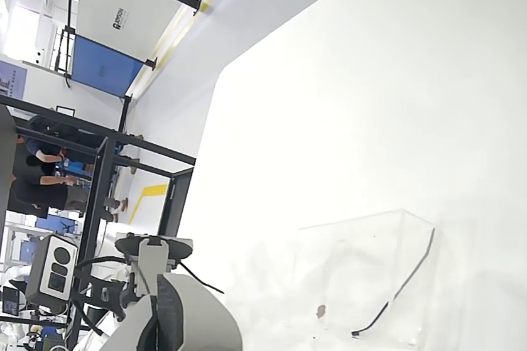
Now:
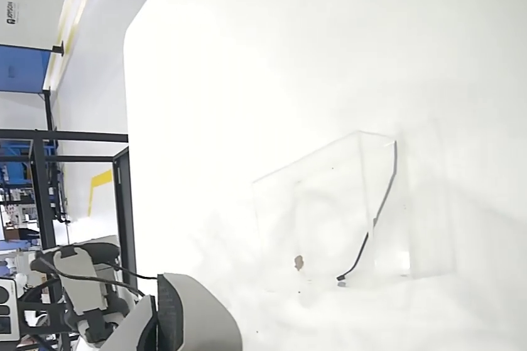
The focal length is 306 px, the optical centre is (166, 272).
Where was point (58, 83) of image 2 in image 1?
[140, 93]
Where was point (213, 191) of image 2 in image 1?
[259, 228]
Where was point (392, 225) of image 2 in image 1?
[414, 299]
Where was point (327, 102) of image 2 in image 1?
[384, 180]
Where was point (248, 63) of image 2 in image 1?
[324, 128]
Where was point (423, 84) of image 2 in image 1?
[471, 187]
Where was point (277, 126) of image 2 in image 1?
[335, 188]
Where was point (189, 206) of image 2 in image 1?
[232, 235]
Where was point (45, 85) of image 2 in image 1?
[128, 92]
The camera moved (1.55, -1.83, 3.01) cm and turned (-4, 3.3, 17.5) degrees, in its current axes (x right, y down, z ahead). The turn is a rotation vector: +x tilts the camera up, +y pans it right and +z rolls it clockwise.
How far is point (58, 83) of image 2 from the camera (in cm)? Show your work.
In image 1: (140, 93)
Lens distortion: too large to triangulate
Depth by eye: about 379.5 cm
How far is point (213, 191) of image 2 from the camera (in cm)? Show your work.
In image 1: (259, 228)
Lens distortion: small
With the camera's turn undone = (259, 228) rotated by (4, -3.3, -17.5) degrees = (221, 184)
Parallax in x = 221 - 213 = 8 px, too small to triangulate
Depth by eye: about 37.7 cm
